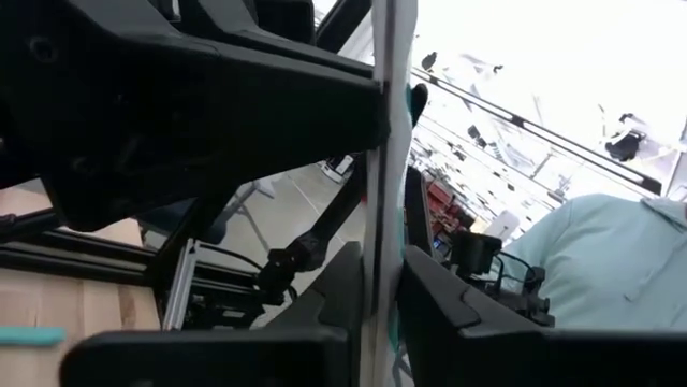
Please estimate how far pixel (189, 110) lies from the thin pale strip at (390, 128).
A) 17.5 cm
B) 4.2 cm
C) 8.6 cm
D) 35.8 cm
B) 4.2 cm
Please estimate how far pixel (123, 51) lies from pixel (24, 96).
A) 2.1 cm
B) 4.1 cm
A) 2.1 cm
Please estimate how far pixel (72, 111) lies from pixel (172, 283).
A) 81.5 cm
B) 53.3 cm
B) 53.3 cm
